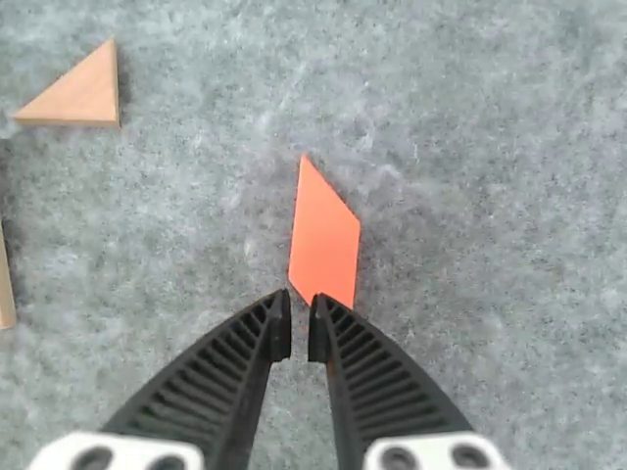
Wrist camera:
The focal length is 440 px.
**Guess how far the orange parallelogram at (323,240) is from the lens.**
roughly 16.7 cm

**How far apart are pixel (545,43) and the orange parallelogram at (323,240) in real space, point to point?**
roughly 13.6 cm

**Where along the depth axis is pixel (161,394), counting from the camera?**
roughly 8.7 cm

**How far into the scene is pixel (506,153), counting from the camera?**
roughly 18.9 cm

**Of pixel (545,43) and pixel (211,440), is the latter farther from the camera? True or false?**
false

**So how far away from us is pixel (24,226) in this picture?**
roughly 16.5 cm

